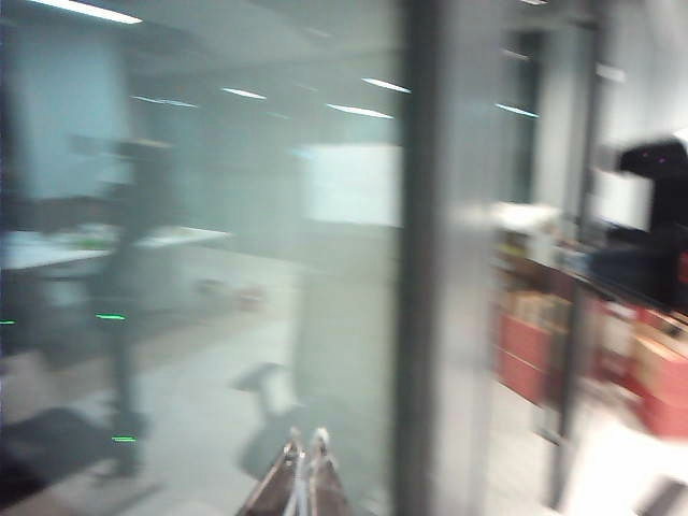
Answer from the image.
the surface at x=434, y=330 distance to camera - 78.2 cm
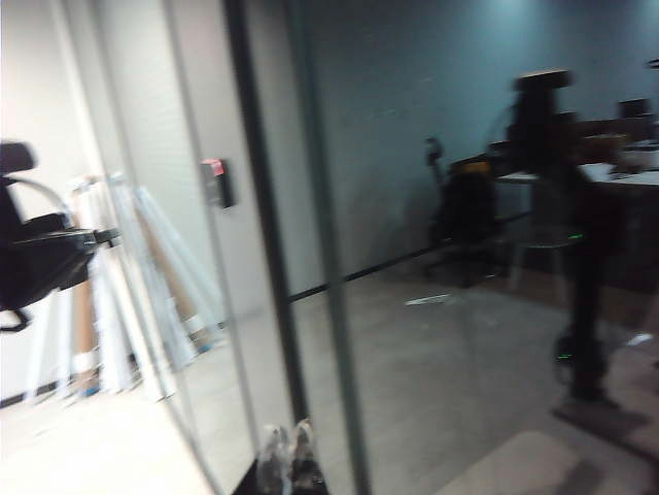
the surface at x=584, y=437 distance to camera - 99.7 cm
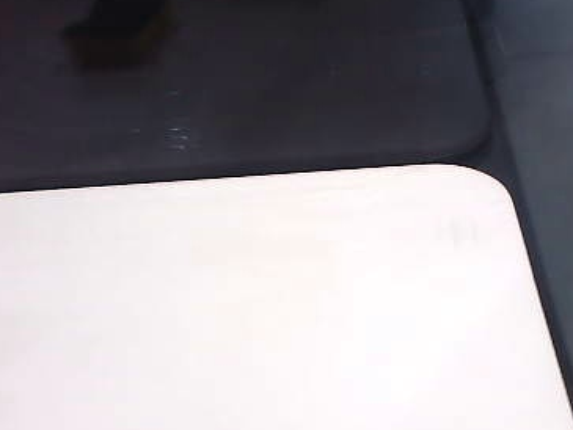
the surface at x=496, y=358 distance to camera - 31.0 cm
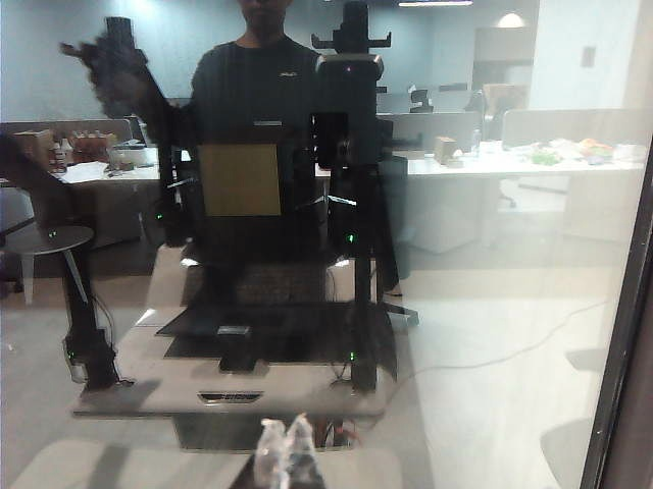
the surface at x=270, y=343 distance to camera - 117.3 cm
